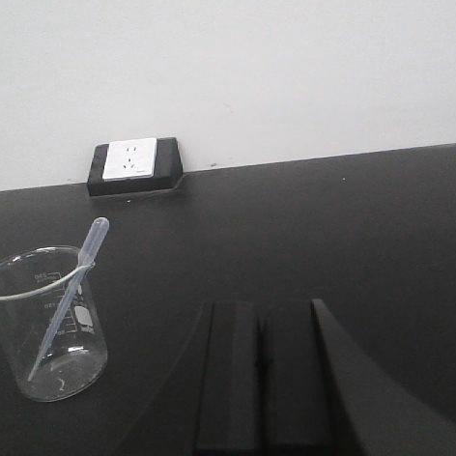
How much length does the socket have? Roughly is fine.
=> 15 centimeters
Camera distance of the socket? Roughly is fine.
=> 81 centimeters
